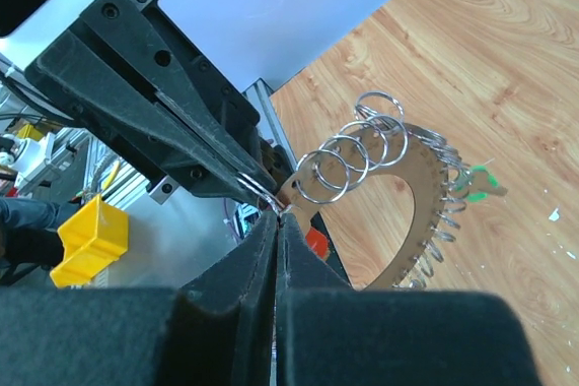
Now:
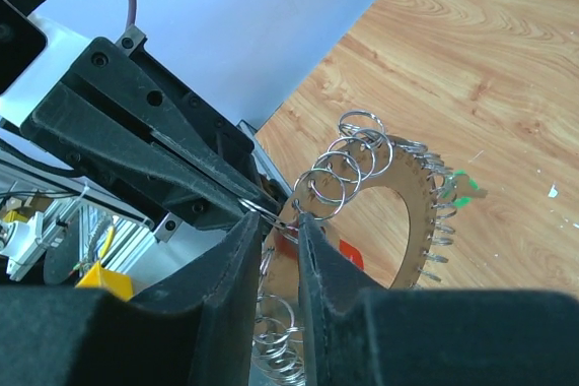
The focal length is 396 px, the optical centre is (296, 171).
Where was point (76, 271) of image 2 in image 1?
[78, 198]
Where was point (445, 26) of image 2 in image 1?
[485, 19]
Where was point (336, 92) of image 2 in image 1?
[358, 68]
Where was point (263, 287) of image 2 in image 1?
hidden
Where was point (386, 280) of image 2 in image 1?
[371, 269]
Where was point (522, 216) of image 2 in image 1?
[518, 233]
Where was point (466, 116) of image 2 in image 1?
[486, 119]
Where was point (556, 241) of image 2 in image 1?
[545, 265]
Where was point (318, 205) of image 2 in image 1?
moved
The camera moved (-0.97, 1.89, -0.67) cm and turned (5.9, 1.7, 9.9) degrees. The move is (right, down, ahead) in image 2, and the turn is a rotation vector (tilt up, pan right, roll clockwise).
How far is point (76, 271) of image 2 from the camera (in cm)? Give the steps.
Same point in image 1: (78, 198)
Lens distortion: small
Corrected for the turn = (78, 198) rotated by (-5.9, -1.7, -9.9) degrees = (70, 280)
Parallax in y = 280 - 271 = 9 px, too small to triangulate
Depth by eye ~ 104.4 cm
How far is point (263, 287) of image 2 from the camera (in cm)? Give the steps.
Same point in image 1: hidden, so can't triangulate
Depth by eye ~ 17.2 cm
